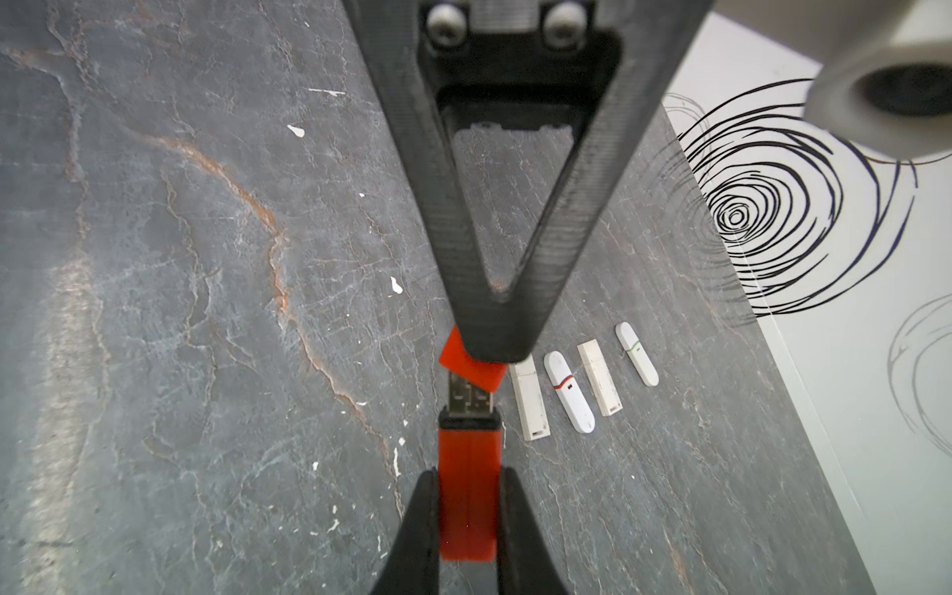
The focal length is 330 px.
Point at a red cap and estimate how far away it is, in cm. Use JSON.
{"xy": [471, 368], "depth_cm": 8.5}
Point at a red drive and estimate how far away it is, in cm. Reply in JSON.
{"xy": [467, 514], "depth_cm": 7.4}
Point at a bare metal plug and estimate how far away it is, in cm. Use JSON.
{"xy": [469, 399], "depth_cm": 8.9}
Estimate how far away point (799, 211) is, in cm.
46.4
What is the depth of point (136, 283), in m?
0.156
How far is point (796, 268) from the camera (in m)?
0.468
